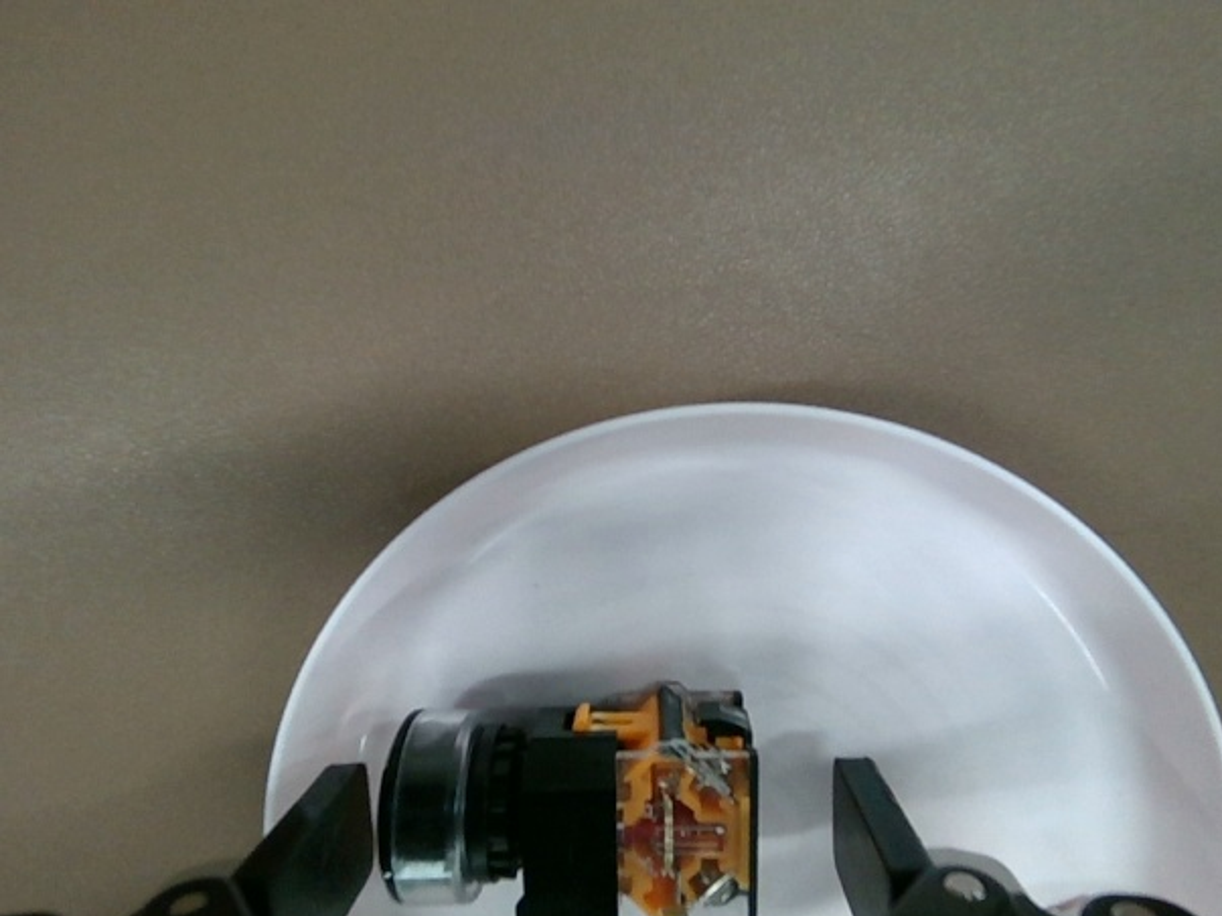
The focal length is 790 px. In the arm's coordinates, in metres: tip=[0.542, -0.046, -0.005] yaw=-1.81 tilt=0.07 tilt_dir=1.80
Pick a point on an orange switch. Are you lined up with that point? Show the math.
Orange switch: at (578, 815)
Going straight down, the gripper lands at: (601, 774)
Gap right in the picture ≈ 0.000 m
Gap up in the picture ≈ 0.006 m (as if seen from straight overhead; perspective puts the point's pixel below the landing spot)
Picture right, in the arm's axes = (cos(yaw), sin(yaw)) = (cos(-1.81), sin(-1.81)) = (-0.237, -0.972)
Picture up, in the arm's axes = (-sin(yaw), cos(yaw)) = (0.972, -0.237)
Move = gap right × picture right + gap up × picture up = 0.000 × (-0.237, -0.972) + 0.006 × (0.972, -0.237) = (0.006, -0.001) m
Target = tip + move = (0.542, -0.046) + (0.006, -0.001) = (0.548, -0.047) m
Distance to move = √(0.006² + (-0.001)²) = 0.006 m
Lined up (within 0.02 m)? 0.006 < 0.02, so yes
